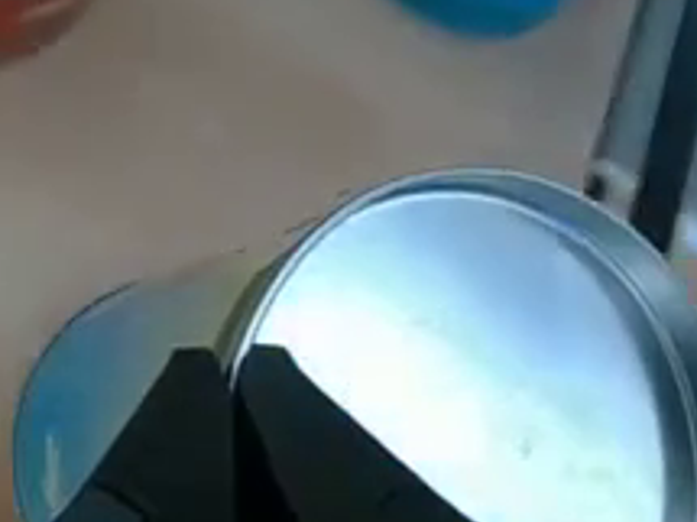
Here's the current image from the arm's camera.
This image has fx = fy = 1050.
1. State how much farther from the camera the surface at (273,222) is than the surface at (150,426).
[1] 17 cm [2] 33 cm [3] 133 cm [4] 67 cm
[2]
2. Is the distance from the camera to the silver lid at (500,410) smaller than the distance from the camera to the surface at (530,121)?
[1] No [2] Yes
[2]
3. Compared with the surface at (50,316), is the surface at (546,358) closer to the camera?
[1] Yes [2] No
[1]
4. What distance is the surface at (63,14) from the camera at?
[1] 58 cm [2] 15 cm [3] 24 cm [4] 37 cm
[4]
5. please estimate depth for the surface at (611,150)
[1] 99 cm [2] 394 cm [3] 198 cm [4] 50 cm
[4]
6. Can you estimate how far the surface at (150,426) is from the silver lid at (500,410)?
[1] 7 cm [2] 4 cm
[1]
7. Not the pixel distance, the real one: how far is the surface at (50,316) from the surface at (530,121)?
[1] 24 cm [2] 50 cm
[1]
